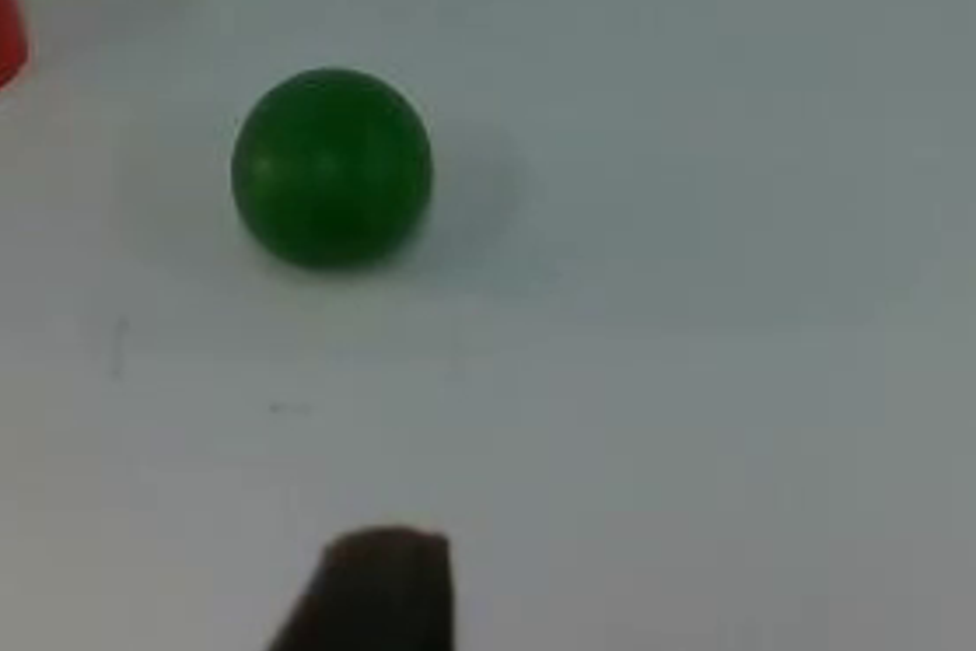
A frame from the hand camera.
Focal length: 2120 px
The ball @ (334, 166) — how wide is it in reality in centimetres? 4
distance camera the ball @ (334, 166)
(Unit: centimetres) 45
